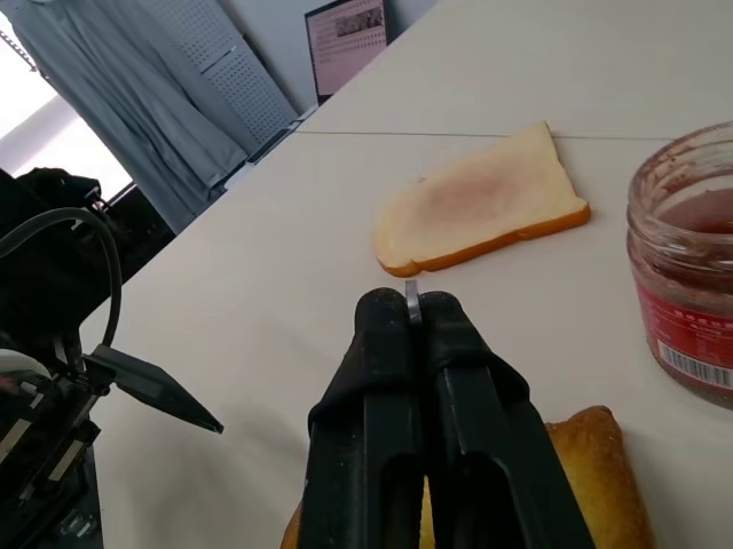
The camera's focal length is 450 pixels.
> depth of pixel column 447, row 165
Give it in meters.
Close to 0.357 m.
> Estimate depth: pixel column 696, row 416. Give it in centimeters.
I'd estimate 16.4 cm.
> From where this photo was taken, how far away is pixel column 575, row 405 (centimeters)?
Roughly 18.9 cm.
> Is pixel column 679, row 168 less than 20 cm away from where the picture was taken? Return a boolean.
true
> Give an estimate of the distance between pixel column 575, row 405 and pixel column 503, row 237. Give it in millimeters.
Estimated: 114 mm.
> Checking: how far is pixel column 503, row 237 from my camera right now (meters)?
0.273 m.
